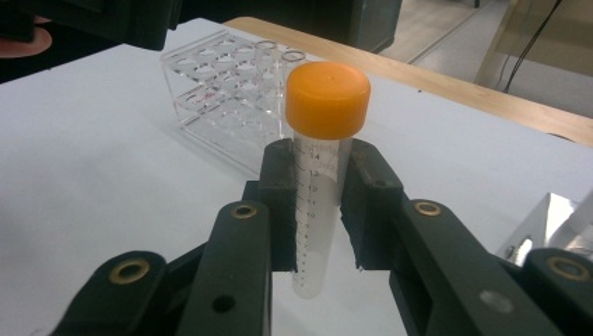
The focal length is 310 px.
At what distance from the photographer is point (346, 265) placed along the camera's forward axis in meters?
0.202

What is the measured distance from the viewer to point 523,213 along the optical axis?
0.233m

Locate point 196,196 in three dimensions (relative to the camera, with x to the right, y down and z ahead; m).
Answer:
(-0.080, 0.023, 0.243)

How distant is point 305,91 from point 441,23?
2891mm

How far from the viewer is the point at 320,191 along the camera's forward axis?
83 mm

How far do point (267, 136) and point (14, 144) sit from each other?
0.818 ft

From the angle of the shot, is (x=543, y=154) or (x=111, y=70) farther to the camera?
(x=111, y=70)

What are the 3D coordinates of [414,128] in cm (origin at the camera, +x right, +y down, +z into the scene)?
(12.1, -4.0, 31.0)

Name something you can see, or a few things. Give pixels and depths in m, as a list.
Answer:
- orange-capped tube [318,182]: 0.080 m

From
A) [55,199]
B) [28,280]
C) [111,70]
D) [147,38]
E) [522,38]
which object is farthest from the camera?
[522,38]

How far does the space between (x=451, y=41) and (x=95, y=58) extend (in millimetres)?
2371

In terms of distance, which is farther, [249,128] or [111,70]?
[111,70]

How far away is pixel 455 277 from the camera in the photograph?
5.2 cm

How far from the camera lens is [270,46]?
0.640 feet

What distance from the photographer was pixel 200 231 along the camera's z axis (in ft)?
0.721

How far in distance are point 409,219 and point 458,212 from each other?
0.634 feet

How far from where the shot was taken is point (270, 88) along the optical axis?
219 mm

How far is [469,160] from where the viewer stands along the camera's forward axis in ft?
0.905
